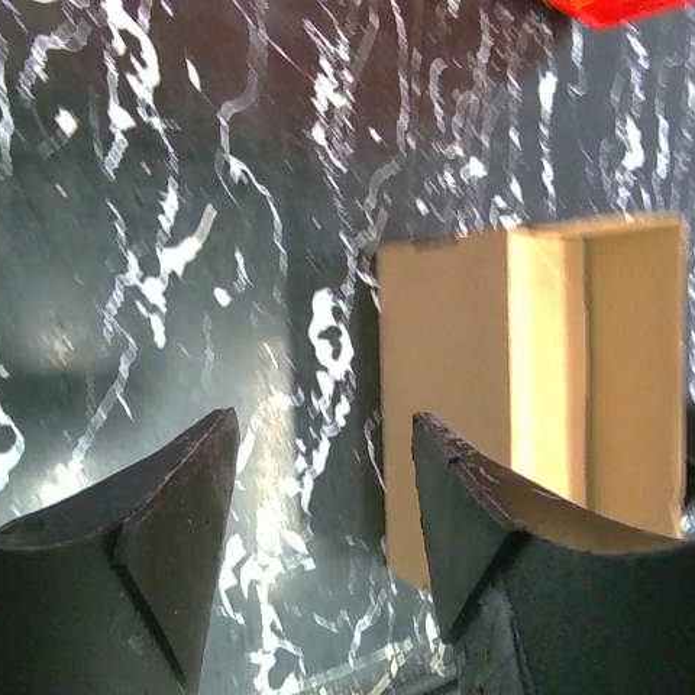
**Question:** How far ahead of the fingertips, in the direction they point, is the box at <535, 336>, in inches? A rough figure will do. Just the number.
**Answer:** 3

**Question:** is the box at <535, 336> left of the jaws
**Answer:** No

